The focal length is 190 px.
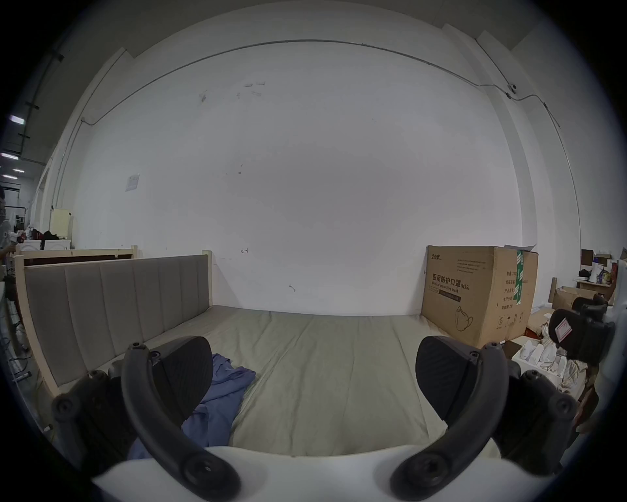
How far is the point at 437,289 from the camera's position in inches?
40.15

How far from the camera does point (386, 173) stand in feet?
3.82

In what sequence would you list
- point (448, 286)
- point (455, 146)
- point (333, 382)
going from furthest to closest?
point (455, 146), point (448, 286), point (333, 382)

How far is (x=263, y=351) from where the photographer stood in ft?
2.21

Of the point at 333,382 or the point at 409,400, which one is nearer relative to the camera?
the point at 409,400

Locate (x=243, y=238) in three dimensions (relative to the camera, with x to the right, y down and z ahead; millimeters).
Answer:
(-475, -89, 1195)

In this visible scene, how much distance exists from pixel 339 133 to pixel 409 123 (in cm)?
61.9

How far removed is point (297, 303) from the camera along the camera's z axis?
47.08 inches

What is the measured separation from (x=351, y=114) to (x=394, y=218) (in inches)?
33.98

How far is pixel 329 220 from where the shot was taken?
118.3cm

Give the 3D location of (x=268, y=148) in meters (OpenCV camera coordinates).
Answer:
(-0.323, -0.745, 1.179)

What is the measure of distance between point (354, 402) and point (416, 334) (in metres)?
0.63

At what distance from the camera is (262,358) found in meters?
0.62

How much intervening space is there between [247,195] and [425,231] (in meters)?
1.28

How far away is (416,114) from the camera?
113.2 cm

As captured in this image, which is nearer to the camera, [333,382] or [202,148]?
[333,382]

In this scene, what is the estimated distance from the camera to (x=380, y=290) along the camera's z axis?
1.19 metres

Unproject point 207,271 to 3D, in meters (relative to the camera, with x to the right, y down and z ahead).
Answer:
(-0.722, 0.134, 1.123)

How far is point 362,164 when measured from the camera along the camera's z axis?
1.17m

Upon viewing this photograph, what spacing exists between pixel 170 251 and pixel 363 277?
1.48 meters

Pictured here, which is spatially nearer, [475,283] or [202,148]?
[475,283]

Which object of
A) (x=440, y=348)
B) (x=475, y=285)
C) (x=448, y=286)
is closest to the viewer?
(x=440, y=348)

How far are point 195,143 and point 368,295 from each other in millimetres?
1819
